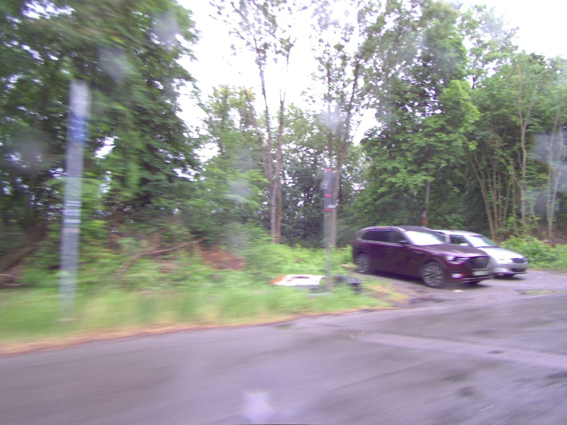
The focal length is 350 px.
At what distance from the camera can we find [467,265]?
980 cm

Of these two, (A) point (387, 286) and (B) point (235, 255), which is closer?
(A) point (387, 286)

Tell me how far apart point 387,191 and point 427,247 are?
1629 centimetres

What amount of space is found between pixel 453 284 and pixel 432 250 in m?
1.23

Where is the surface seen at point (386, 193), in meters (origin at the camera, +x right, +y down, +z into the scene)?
(7.61, -1.35, 25.87)

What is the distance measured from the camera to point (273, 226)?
26.0 m

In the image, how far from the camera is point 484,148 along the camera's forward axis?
31.1 meters

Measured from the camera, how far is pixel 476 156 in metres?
28.7

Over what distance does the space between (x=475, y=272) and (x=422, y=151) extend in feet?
53.0

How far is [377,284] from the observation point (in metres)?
10.2

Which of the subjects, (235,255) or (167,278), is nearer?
(167,278)

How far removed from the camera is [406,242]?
11.1m

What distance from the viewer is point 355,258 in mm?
13186

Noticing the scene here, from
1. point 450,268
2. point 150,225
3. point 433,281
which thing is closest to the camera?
point 450,268

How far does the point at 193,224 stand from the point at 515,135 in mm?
24212

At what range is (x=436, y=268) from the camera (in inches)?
393

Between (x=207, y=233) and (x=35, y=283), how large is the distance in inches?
382

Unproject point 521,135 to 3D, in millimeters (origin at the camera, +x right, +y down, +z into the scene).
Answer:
(17394, -5411, 25742)

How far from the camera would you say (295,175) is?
39059 mm

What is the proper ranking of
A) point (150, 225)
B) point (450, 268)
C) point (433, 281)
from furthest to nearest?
1. point (150, 225)
2. point (433, 281)
3. point (450, 268)

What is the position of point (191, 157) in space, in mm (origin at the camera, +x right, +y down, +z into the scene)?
(-4762, -2733, 17974)

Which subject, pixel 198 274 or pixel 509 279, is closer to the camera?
pixel 198 274

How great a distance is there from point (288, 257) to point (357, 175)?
2716cm
